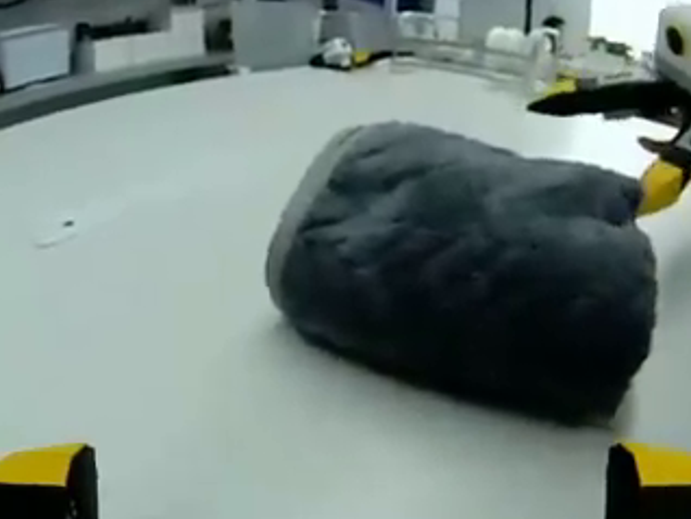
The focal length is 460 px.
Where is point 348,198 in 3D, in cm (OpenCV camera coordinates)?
(0.2, -2.9, 21.8)

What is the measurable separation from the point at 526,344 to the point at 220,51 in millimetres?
2644

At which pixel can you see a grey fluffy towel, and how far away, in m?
(470, 266), 0.180 m

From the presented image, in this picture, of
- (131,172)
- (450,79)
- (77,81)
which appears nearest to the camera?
(131,172)

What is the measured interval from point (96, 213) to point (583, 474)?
15.07 inches

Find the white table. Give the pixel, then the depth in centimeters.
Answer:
(79, 318), 22.8 centimeters

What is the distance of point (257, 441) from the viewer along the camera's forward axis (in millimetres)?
169

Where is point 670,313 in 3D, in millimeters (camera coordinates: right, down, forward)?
(213, 37, 248)

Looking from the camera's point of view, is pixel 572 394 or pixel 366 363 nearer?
pixel 572 394

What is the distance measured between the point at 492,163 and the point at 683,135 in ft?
0.582

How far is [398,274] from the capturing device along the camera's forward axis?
18.8cm

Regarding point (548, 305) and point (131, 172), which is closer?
point (548, 305)

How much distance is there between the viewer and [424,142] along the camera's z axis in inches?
9.28

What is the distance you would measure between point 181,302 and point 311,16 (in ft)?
8.757

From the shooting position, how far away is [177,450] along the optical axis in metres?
0.161

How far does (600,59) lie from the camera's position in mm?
2817

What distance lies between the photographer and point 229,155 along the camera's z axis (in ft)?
1.617

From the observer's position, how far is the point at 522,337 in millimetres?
170

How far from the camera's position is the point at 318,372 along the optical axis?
207 millimetres
